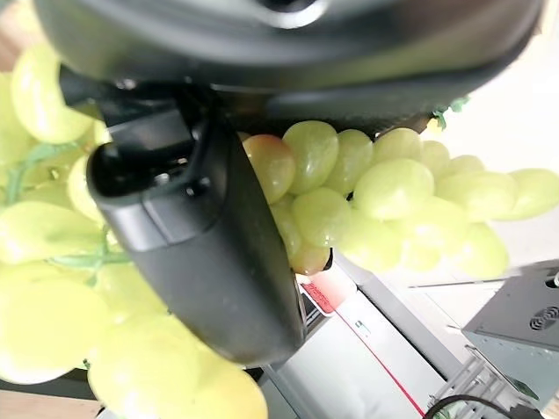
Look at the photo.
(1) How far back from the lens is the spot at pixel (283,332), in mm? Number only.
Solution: 80
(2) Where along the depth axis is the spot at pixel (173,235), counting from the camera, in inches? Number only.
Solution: 2.1
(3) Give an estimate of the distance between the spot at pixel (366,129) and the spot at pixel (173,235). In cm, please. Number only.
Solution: 8.2
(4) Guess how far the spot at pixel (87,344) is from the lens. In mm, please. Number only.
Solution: 80
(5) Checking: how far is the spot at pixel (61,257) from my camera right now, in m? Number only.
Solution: 0.082
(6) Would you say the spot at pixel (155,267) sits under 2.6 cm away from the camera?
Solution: nope
